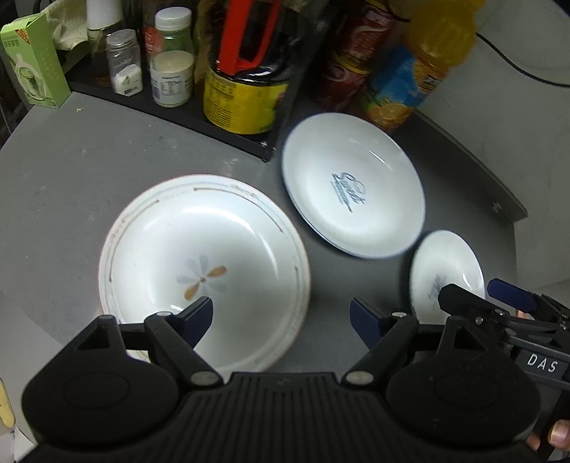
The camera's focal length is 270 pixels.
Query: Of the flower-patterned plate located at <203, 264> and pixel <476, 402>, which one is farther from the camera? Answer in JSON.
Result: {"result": "flower-patterned plate located at <203, 264>"}
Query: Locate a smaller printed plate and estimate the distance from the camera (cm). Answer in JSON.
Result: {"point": [445, 267], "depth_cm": 34.1}
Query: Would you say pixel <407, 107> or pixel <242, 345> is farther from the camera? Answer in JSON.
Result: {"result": "pixel <407, 107>"}
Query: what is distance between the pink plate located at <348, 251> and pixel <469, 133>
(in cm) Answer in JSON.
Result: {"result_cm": null}
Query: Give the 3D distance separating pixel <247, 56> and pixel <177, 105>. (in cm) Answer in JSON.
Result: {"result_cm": 13.4}
